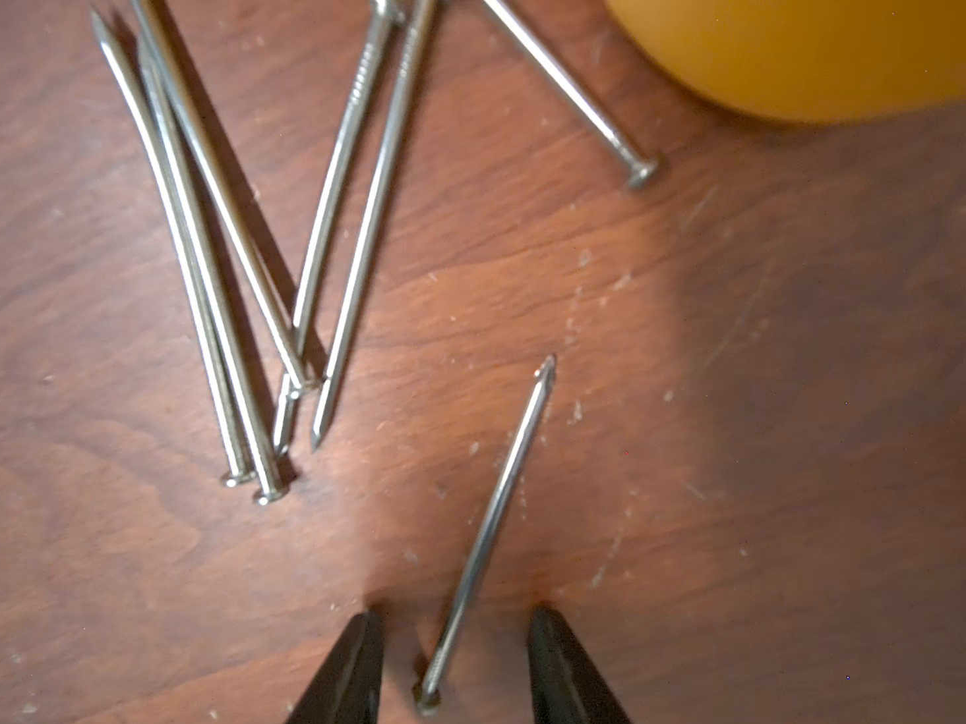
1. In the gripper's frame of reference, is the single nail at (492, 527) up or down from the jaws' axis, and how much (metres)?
up: 0.025 m
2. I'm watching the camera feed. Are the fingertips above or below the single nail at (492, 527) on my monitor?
below
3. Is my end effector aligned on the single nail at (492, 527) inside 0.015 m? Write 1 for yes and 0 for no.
0
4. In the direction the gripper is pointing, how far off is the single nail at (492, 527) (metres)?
approximately 0.005 m
